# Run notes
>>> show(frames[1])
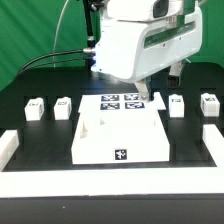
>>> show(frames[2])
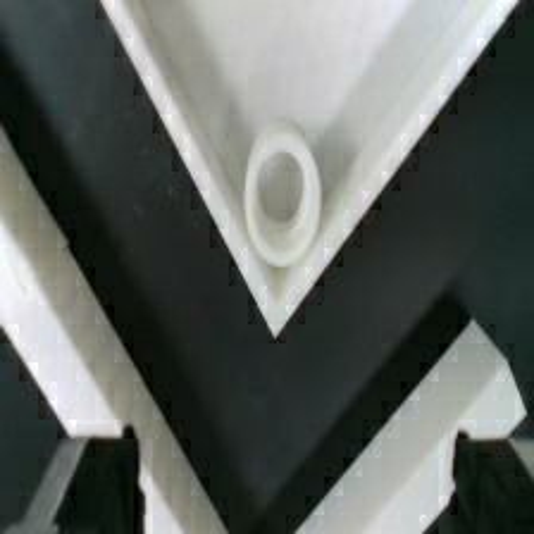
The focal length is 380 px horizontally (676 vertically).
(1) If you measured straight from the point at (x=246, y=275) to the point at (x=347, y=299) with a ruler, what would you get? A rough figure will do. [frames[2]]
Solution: 6 cm.
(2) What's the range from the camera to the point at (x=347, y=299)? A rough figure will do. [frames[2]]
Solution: 20 cm.
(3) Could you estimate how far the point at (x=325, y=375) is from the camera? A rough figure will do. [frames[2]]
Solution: 21 cm.
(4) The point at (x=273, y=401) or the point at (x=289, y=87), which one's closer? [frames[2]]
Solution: The point at (x=289, y=87).
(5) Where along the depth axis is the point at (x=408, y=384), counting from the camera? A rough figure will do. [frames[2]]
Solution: 21 cm.
